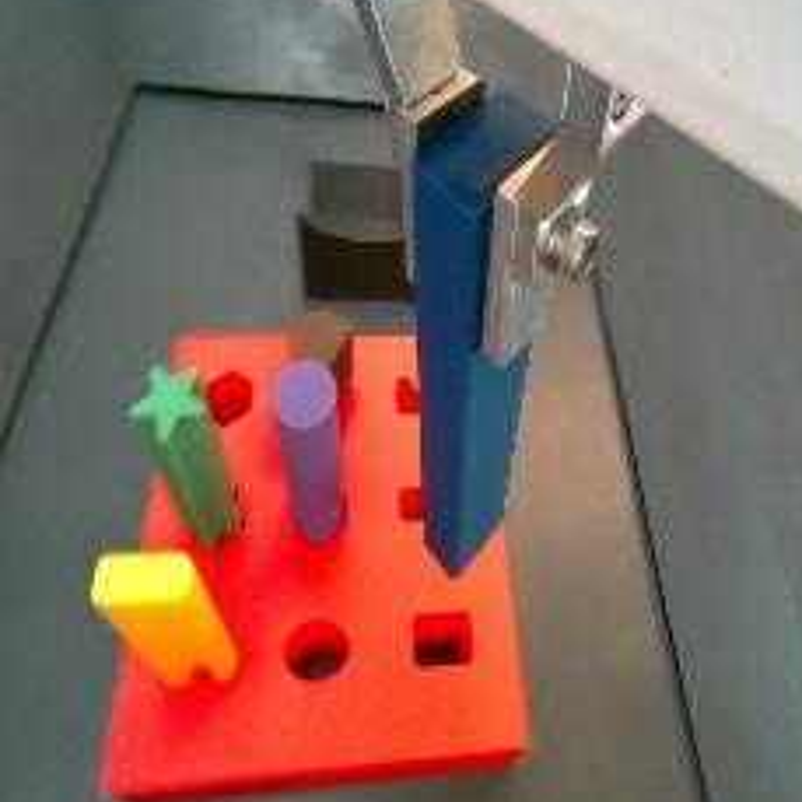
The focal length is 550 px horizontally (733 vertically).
Is the list [the yellow-orange block at x=159, y=604, the purple cylinder at x=306, y=397] already sorted by image x from largest to smallest, with x growing rightward?
=> No
Between the yellow-orange block at x=159, y=604 and the purple cylinder at x=306, y=397, which would max() with key set to pixel x return, the purple cylinder at x=306, y=397 or the yellow-orange block at x=159, y=604?
=> The purple cylinder
